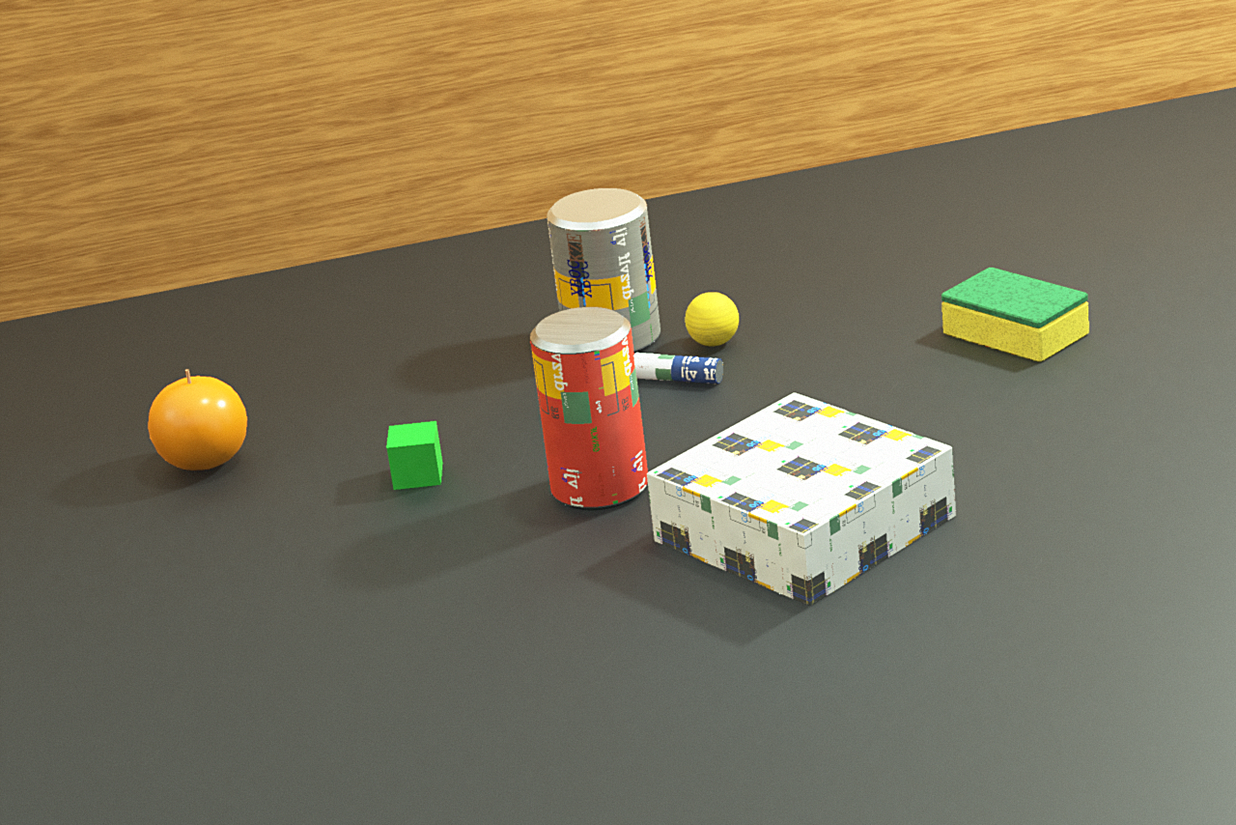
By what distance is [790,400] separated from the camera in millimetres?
1734

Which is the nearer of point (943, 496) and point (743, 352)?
point (943, 496)

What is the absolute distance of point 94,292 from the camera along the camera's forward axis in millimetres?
2170

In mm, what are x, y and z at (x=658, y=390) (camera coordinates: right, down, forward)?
(29, -16, 1886)

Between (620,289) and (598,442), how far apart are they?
23.7cm

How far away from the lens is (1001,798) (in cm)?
139.6

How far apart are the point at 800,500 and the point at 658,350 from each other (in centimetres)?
36.3

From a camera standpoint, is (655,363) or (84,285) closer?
(655,363)

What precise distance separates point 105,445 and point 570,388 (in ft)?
1.33

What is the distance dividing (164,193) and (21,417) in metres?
0.27

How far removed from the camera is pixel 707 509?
1.63 m

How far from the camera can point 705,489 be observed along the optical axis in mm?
1636

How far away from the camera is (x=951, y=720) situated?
4.813 ft

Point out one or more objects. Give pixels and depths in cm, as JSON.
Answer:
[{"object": "battery", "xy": [679, 368], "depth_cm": 188.4}, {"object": "sponge", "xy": [1015, 314], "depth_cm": 185.8}]

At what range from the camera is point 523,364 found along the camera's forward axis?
1951 mm

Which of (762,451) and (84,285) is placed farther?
(84,285)

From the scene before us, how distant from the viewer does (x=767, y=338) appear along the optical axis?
1.95m

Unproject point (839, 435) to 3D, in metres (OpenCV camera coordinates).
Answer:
(0.143, 0.015, 1.682)
